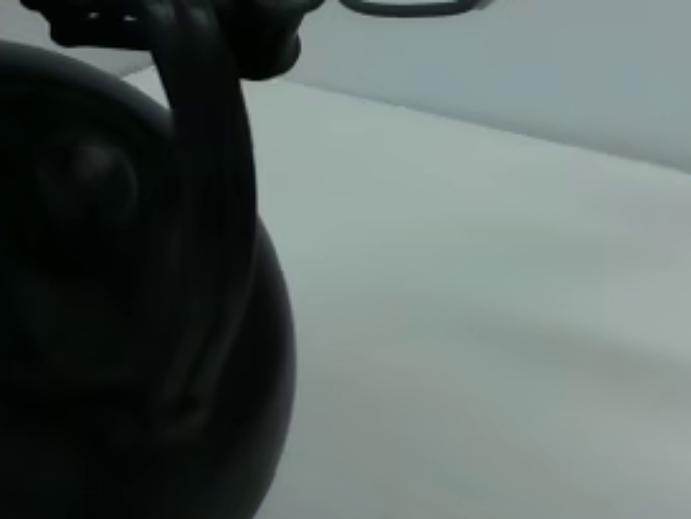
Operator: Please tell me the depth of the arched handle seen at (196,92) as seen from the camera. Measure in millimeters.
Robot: 257 mm
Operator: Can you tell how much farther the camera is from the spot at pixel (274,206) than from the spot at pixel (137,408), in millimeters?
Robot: 420 mm
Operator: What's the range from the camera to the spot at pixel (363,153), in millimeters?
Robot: 782 mm
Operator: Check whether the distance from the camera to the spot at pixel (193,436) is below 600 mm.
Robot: yes
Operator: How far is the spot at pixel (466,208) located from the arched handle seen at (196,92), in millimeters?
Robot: 474 mm
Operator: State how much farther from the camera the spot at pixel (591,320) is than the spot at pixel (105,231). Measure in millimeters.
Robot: 340 mm
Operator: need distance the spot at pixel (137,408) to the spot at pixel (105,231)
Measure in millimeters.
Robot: 33 mm
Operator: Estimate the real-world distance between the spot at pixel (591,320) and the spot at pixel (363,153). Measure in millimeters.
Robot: 202 mm
